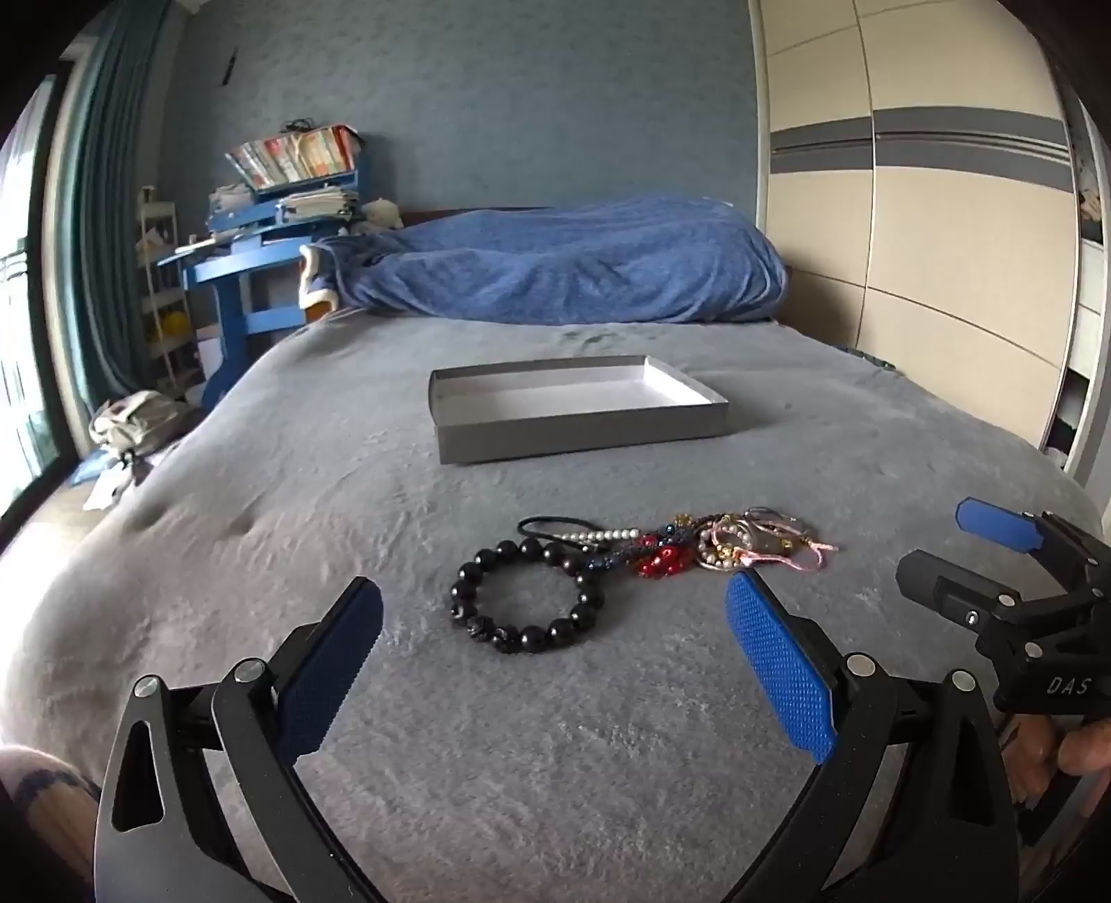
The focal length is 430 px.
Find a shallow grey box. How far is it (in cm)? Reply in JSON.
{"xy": [549, 418], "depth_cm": 36.1}
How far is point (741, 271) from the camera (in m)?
1.01
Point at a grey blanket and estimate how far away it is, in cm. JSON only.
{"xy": [623, 766], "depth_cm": 13.6}
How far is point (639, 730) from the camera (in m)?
0.15
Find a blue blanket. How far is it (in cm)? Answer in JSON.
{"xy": [650, 258], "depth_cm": 109.9}
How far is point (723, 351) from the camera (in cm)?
79.4
